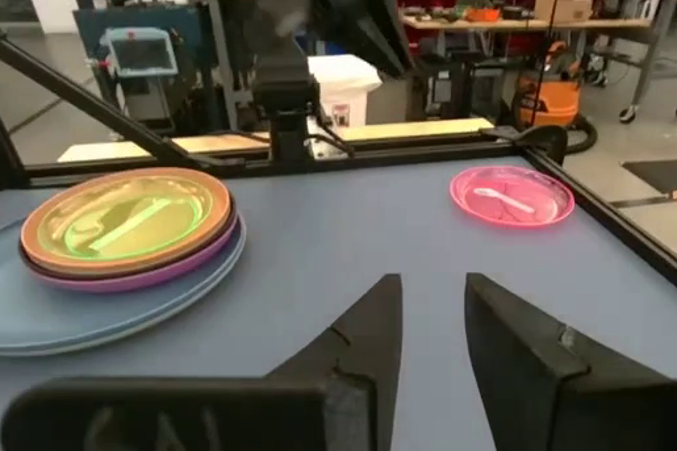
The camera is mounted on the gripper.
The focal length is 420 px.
To place the orange plate at (x=138, y=216) at the wide light-blue plate at (x=29, y=318), which direction across the image would it travel, left or right?
[A] left
[B] right
Answer:
[A]
Which direction, right or left, takes the gripper closer to the purple plate at (x=120, y=284)?
[A] left
[B] right
Answer:
[A]
With the orange plate at (x=138, y=216) as the fixed target, is the purple plate at (x=120, y=284) moved down or up in the image?
[A] down
[B] up
Answer:
[B]
When the wide light-blue plate at (x=29, y=318) is moved to the orange plate at (x=138, y=216), is the motion up or down in the image?
[A] up
[B] down
Answer:
[A]
